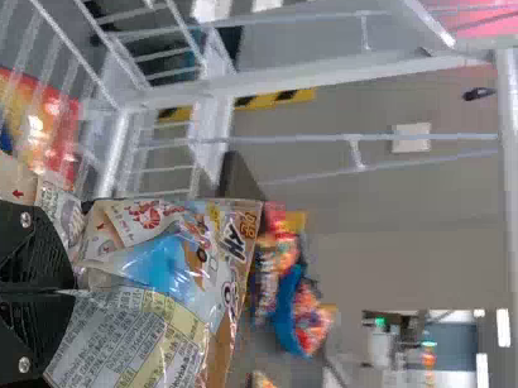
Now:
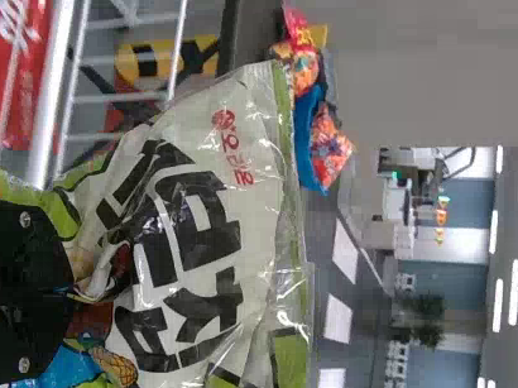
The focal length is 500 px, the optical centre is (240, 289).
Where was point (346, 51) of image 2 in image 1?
[322, 232]
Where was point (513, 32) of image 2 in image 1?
[466, 220]
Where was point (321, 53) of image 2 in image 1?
[300, 236]
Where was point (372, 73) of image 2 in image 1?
[346, 250]
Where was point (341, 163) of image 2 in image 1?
[321, 332]
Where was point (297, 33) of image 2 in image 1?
[278, 224]
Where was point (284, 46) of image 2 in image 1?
[266, 237]
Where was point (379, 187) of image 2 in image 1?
[365, 335]
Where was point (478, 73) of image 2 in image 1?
[441, 251]
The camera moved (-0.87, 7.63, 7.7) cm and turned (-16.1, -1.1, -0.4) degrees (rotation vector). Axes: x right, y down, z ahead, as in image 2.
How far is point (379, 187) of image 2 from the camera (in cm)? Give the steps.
Match in image 1: (365, 335)
Lens distortion: small
With the camera's turn undone = (365, 335) rotated by (16.1, 1.1, 0.4) degrees = (377, 194)
Disparity in y = 194 − 187 = 7 px, too small to triangulate
Depth ≈ 630.1 cm
